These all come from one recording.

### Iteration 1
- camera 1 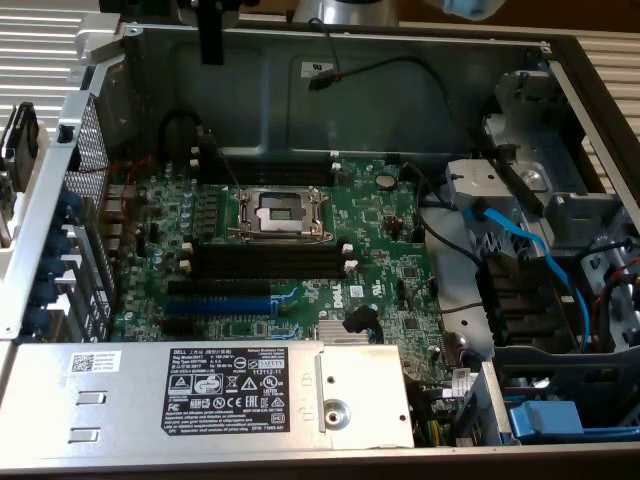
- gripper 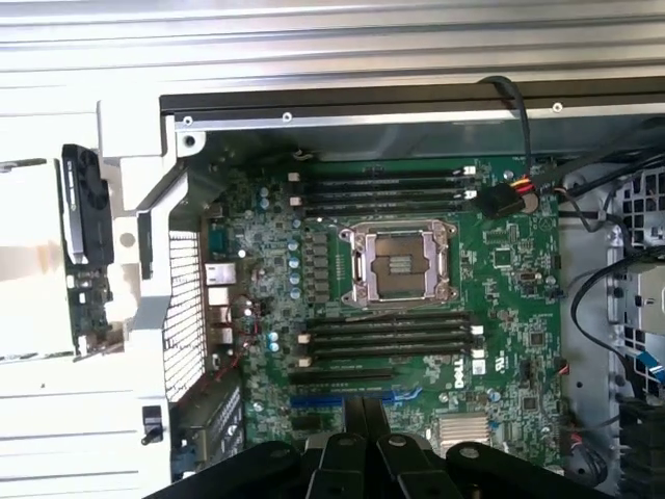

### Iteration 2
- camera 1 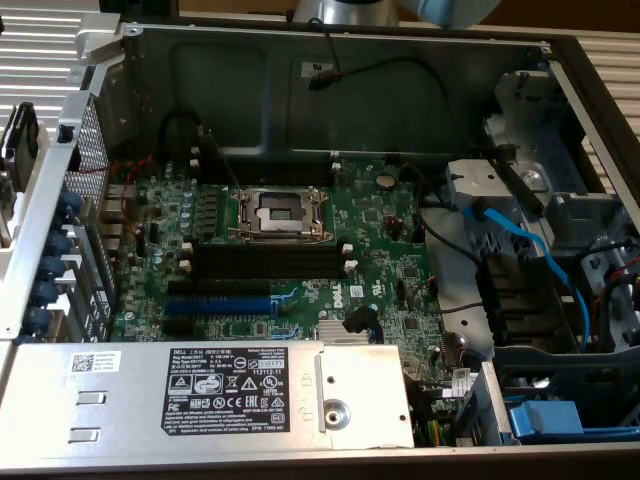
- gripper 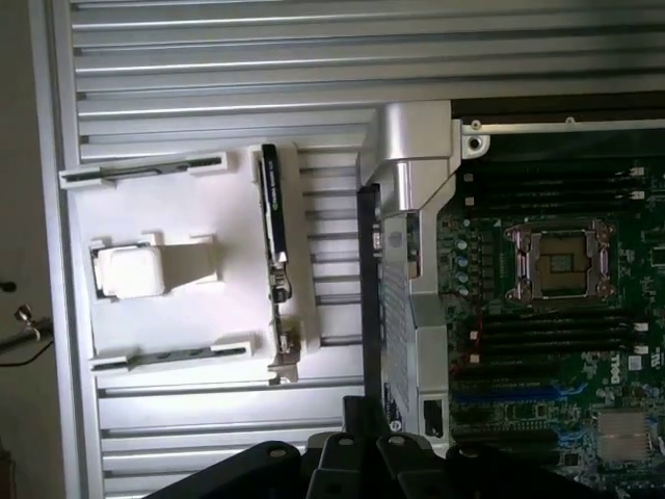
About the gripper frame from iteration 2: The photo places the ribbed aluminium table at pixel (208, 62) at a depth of 14.9 inches.
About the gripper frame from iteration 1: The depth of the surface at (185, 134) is 8.1 inches.
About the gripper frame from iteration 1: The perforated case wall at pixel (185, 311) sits 11.3 inches from the camera.
